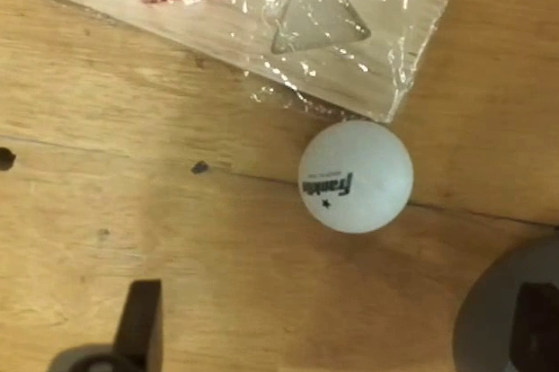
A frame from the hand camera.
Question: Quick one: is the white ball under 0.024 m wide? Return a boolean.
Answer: False

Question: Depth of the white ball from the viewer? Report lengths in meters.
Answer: 0.218 m.

